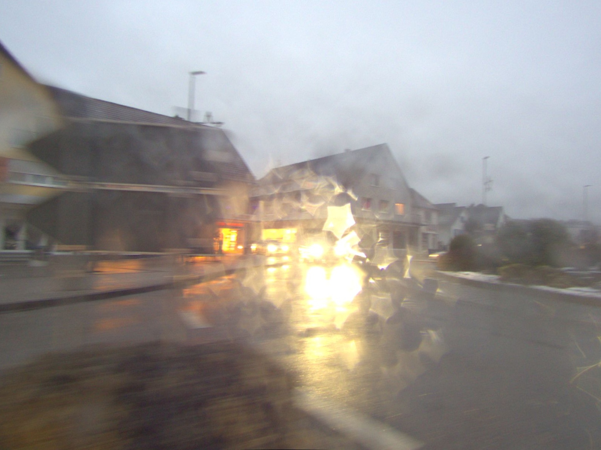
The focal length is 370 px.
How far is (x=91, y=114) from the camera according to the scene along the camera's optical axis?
2615mm

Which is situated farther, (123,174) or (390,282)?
(390,282)

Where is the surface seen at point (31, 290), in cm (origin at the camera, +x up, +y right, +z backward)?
(-131, -557, -743)

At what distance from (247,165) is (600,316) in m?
29.0

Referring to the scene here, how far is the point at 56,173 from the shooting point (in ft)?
8.52

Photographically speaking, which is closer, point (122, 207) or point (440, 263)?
point (122, 207)

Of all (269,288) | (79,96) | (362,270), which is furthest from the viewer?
(362,270)

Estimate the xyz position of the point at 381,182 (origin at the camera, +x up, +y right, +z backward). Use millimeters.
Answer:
(4682, 9282, -43182)

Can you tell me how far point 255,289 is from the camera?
927 cm

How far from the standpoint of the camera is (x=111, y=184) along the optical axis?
8.67 feet

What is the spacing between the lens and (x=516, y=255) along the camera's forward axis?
39.1 feet

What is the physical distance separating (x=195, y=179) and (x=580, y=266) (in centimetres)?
1399

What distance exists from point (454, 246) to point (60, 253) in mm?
14510

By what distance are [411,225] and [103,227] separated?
49596 millimetres

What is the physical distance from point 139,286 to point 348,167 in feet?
120

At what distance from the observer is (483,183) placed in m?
30.2

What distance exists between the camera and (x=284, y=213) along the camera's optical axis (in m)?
48.7

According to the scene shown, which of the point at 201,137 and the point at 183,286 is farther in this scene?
the point at 183,286

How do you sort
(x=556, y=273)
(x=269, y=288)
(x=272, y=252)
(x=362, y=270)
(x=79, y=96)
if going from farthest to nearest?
(x=272, y=252), (x=362, y=270), (x=556, y=273), (x=269, y=288), (x=79, y=96)

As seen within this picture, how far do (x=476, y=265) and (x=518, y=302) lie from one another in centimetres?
583

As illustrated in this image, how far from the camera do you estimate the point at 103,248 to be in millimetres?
2596

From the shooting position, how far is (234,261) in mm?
18726

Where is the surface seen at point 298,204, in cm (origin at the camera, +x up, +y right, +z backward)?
(245, -28, -4692)
